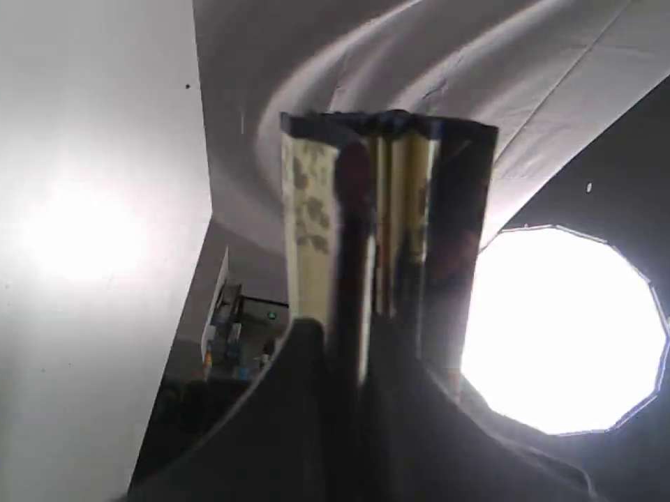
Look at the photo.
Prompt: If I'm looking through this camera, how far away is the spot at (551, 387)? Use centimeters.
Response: I'd say 343.9 cm.

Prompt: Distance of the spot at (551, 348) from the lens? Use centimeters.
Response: That's 341.2 cm.

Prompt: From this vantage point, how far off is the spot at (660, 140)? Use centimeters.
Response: Looks like 371.1 cm.

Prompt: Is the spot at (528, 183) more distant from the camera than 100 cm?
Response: yep

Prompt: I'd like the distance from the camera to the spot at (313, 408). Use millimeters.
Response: Looks like 86 mm.

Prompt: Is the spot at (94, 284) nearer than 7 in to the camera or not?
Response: nope

